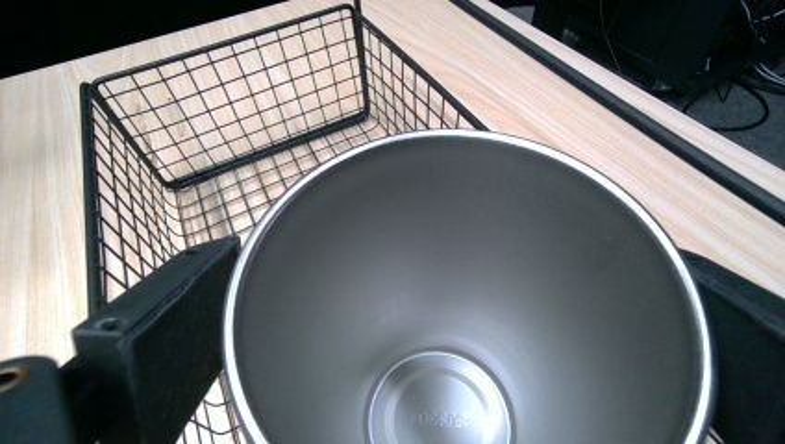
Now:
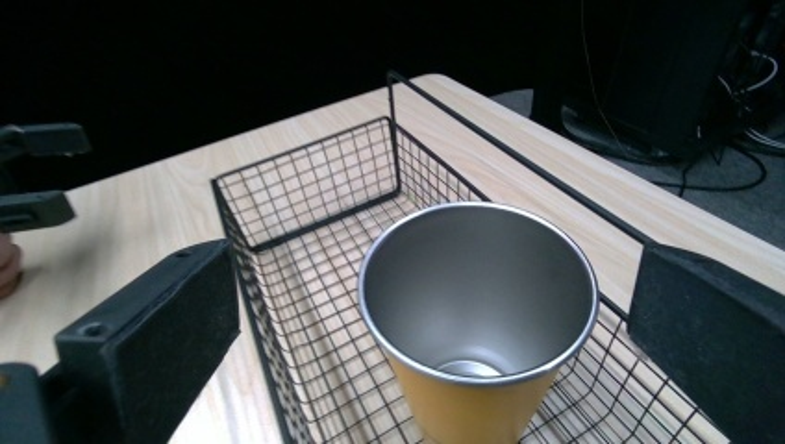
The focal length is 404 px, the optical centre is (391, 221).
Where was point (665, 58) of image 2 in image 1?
out of view
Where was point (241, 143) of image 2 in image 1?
[171, 44]
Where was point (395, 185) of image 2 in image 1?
[362, 106]
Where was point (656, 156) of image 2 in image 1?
[657, 90]
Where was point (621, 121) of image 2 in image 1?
[625, 48]
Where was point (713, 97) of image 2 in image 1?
[731, 23]
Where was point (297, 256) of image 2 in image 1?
[228, 196]
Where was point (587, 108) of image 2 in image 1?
[591, 31]
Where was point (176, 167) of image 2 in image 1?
[84, 71]
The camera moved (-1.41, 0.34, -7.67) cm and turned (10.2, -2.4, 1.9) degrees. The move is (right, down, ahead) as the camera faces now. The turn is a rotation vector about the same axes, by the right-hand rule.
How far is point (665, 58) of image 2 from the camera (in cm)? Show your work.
Match in image 1: out of view, so can't triangulate
Depth by eye: about 125.1 cm
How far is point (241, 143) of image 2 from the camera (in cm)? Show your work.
Match in image 1: (171, 44)
Lens distortion: small
Without the rotation = (171, 44) rotated by (-10.2, 2.4, -1.9) degrees = (200, 133)
Parallax in x = 200 - 241 = -41 px
Pixels from centre = 200 - 391 = -191 px
Depth = (focal length * move right - pixels from centre * move ahead) / parallax = (404 * (-1.41) - (-191) * (-7.67)) / (-41) = (-569.64 - 1464.97) / (-41) = -2034.61 / (-41) = 49.6 cm
